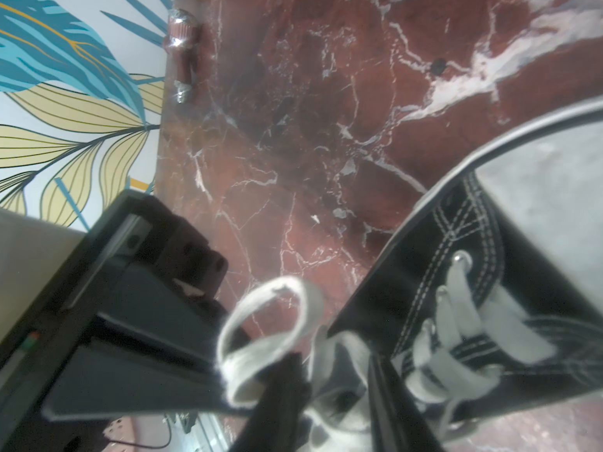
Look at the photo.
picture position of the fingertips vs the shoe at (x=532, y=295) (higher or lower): lower
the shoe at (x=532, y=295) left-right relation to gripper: right
